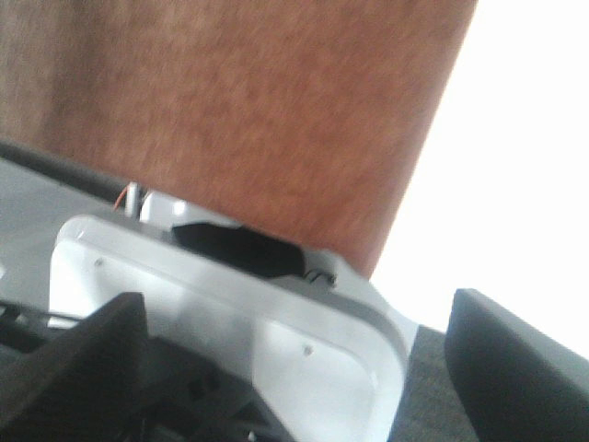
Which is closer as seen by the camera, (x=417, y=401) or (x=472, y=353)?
(x=472, y=353)

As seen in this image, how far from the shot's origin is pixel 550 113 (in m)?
0.202

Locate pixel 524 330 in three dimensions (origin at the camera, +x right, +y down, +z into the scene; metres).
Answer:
(0.047, 0.026, 0.095)

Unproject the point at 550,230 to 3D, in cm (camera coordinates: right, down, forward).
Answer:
(11.8, 1.2, 21.4)

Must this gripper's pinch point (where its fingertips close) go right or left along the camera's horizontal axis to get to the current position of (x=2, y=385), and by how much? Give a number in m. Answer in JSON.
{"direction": "left", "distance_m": 0.047}

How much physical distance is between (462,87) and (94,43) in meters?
0.222

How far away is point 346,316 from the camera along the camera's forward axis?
449 millimetres

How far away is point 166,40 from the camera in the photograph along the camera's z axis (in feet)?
0.876

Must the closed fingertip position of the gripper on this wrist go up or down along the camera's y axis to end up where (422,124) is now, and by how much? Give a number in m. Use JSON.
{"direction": "up", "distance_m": 0.070}

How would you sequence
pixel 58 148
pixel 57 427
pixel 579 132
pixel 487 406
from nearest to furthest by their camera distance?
pixel 57 427 → pixel 487 406 → pixel 579 132 → pixel 58 148

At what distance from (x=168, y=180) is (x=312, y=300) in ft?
0.746

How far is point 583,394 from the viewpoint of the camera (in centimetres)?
7.3

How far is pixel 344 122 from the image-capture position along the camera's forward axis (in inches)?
9.33

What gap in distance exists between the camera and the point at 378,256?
0.248 meters

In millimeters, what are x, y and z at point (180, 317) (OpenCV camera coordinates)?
(-129, 128, 525)

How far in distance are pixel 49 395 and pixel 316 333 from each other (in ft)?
1.313

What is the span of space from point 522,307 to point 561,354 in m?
0.157

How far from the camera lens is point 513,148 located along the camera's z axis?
0.211 m

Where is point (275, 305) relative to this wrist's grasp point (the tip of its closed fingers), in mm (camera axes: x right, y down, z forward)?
(-20, 73, 356)

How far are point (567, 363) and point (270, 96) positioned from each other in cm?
19.7

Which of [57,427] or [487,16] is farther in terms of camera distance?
[487,16]

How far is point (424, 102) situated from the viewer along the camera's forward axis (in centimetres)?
22.0

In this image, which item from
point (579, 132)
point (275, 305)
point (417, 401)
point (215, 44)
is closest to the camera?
point (579, 132)

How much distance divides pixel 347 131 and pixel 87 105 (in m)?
0.180

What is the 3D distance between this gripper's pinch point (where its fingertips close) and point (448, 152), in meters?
0.139

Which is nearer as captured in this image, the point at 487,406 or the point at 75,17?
the point at 487,406

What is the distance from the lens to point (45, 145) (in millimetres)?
332
